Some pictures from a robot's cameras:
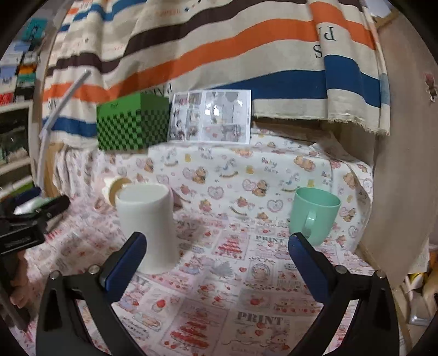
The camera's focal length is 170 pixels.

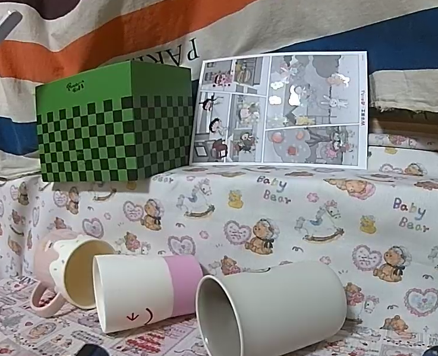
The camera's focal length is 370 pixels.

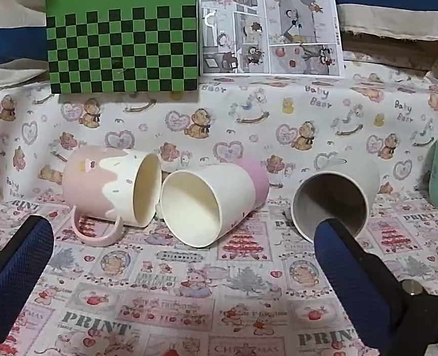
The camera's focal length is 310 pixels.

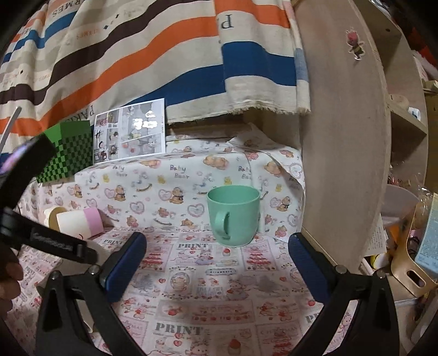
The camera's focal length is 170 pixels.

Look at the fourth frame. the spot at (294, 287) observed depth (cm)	18.1
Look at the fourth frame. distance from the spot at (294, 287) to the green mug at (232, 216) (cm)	14.1
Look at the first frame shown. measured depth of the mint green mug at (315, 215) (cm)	21.7
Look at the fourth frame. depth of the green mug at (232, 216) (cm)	24.8
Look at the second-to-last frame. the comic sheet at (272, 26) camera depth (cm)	41.7
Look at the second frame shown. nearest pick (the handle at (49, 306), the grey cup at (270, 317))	grey cup
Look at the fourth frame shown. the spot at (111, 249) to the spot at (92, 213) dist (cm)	9.6
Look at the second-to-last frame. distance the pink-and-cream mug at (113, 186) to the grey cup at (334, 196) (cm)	26.3
